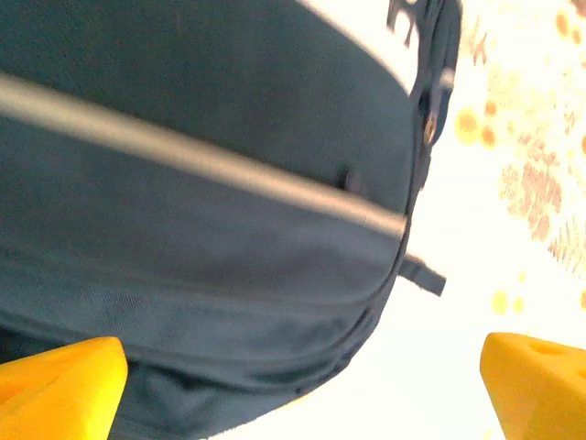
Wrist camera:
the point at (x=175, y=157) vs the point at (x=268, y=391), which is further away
point at (x=268, y=391)
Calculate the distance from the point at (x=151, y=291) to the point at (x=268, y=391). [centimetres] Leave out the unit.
11.0
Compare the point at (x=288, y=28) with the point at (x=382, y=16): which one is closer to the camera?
point at (x=288, y=28)
